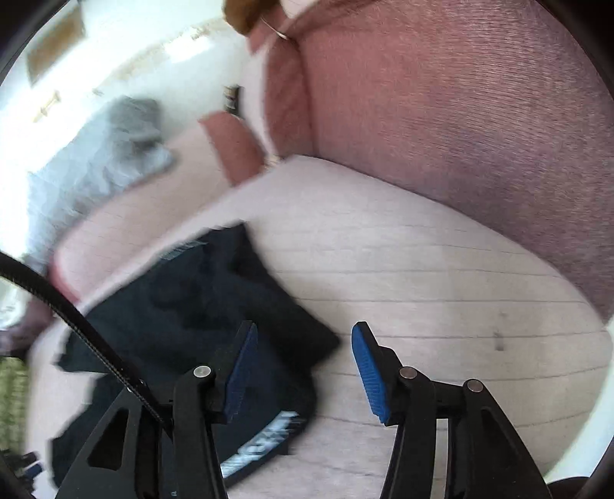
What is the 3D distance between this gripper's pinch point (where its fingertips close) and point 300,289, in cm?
11.2

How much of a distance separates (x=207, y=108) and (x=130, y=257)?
56.1 cm

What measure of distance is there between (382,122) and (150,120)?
69.0 centimetres

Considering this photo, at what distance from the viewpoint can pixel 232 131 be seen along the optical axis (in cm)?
53.7

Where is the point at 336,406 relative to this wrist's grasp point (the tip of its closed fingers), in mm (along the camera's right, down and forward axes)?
(22, 64, 13)

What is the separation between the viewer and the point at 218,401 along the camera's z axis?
6.2cm

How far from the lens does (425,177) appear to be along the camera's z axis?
30.4 centimetres

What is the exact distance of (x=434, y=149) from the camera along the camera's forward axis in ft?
0.867

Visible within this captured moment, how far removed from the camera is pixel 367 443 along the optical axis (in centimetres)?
11.6

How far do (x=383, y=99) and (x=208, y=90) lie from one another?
648mm

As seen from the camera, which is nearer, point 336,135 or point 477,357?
point 477,357

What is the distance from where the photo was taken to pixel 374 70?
279mm

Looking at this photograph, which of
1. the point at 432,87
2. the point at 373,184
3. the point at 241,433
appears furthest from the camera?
the point at 373,184

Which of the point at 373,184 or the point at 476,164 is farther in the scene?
the point at 373,184

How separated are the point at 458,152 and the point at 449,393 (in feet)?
0.953

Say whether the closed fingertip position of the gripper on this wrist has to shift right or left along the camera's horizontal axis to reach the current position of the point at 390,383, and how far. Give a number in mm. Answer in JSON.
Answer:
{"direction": "right", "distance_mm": 29}

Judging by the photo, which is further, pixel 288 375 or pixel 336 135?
pixel 336 135

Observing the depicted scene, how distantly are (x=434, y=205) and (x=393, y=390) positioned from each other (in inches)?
11.05

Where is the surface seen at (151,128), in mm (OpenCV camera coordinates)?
(-465, -413, 520)

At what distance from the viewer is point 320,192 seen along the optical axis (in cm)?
38.3

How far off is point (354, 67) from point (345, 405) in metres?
0.497

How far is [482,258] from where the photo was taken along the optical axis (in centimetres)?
19.0

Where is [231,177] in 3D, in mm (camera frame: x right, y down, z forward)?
(-185, -220, 553)

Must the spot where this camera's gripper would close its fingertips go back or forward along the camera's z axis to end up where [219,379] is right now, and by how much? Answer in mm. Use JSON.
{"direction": "back", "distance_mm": 58}

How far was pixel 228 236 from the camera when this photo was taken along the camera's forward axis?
324 mm

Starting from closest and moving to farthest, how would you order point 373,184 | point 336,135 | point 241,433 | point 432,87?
point 241,433 → point 432,87 → point 373,184 → point 336,135

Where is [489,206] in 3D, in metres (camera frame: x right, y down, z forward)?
(0.227, -0.070, 0.216)
